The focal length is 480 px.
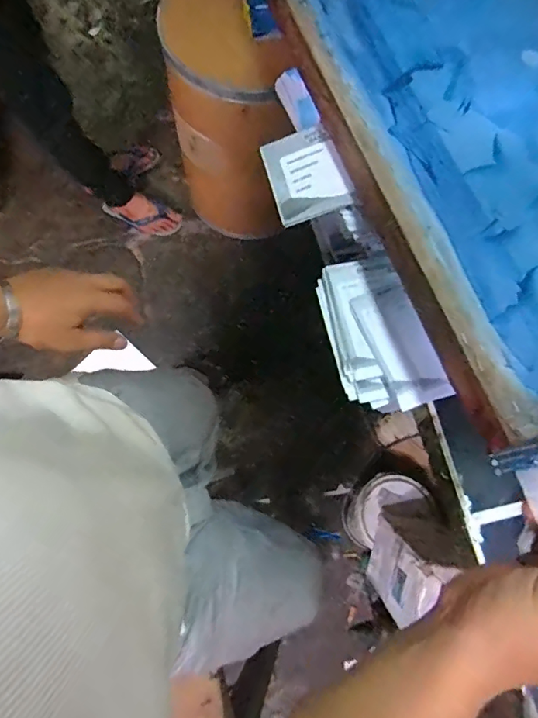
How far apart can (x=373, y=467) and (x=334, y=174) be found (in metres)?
0.854

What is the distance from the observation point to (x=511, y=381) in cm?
36.0

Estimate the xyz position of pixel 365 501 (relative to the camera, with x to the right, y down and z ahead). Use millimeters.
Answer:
(209, 308, 1042)

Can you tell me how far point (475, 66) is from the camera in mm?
481

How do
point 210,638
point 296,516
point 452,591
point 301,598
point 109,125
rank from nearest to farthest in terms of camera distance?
point 452,591
point 210,638
point 301,598
point 296,516
point 109,125

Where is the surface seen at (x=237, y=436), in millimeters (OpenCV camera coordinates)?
(-82, 204, 1260)

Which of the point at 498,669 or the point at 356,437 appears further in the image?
the point at 356,437

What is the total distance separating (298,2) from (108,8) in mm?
1392

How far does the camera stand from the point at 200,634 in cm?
50.8

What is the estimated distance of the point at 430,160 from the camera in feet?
1.433

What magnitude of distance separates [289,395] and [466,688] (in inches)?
39.27

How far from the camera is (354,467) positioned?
1206mm

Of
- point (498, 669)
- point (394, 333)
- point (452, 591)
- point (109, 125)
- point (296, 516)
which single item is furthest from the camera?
point (109, 125)

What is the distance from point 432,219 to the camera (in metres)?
0.408

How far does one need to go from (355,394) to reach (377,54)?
0.340 m

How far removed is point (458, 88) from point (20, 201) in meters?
1.286

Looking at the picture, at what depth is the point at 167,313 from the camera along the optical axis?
134.0 cm

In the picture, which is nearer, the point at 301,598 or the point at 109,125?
the point at 301,598

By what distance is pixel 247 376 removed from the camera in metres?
1.273

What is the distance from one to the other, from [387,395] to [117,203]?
115.4 cm

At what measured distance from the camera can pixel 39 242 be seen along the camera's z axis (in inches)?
52.20

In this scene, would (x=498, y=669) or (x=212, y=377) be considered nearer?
(x=498, y=669)

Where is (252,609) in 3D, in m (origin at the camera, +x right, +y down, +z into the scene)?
(-0.019, 0.286, 0.549)
